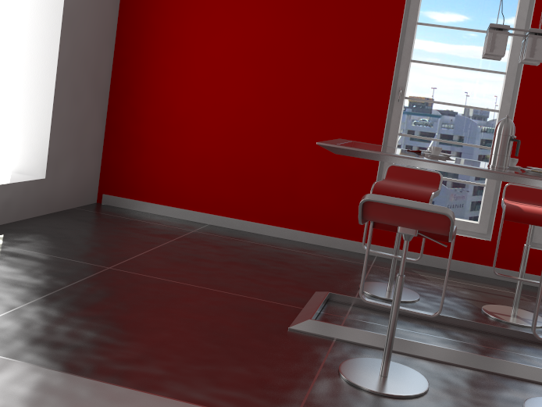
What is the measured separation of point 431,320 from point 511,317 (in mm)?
655

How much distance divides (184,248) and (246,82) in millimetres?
1662

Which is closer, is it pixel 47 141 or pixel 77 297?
pixel 77 297

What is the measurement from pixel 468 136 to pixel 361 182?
0.96 m

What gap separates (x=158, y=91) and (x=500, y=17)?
2.97 m

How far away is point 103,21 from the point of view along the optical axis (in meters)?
5.95

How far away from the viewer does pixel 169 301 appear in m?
3.86

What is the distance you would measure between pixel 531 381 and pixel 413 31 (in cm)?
324

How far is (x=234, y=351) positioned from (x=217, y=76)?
3298mm

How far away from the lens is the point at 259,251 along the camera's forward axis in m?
5.41

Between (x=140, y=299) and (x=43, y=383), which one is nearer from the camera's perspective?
(x=43, y=383)

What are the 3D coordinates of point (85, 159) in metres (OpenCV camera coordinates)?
(-1.62, -0.38, 6.09)

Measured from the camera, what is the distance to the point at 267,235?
19.9 feet

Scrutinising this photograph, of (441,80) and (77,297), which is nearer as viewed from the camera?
(77,297)

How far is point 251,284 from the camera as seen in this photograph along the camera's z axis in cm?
443

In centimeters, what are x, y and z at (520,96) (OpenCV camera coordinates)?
(199, -85, 543)

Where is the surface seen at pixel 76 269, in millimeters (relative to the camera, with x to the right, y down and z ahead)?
(-1170, 398, 4218)

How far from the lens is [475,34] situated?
18.3ft

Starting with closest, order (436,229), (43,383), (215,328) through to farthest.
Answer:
(43,383) → (436,229) → (215,328)

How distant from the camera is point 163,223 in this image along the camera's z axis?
233 inches

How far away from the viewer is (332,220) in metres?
5.92

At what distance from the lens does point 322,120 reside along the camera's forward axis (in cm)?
584

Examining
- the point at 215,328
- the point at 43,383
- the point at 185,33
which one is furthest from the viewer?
the point at 185,33
